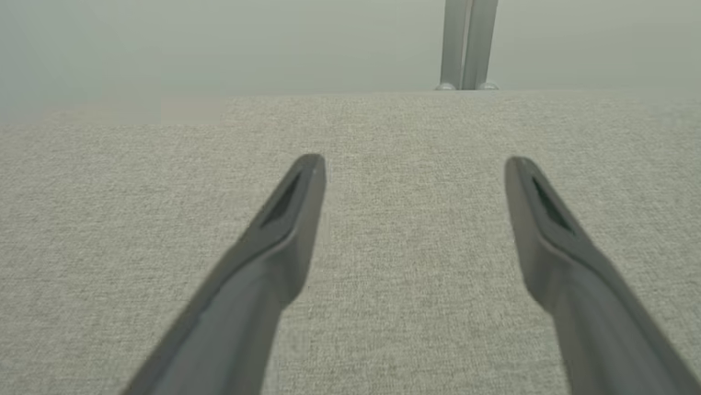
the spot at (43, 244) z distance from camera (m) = 0.26
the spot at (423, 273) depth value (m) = 0.22
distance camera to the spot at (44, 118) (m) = 0.39
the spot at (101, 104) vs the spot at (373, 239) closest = spot at (373, 239)
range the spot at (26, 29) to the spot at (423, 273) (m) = 0.72
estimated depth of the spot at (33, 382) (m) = 0.20
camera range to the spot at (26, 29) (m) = 0.66
